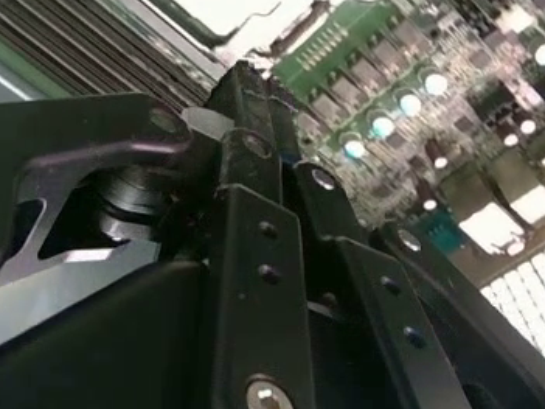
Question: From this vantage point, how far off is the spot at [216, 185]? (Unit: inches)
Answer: 4 in

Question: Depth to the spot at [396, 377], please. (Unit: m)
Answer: 0.08 m

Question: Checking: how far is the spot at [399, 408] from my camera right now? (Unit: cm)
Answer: 8 cm

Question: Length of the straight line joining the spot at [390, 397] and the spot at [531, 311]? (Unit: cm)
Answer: 19 cm

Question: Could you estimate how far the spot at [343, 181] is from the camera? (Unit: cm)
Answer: 27 cm

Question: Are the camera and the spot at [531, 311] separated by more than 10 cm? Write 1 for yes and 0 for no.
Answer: 1

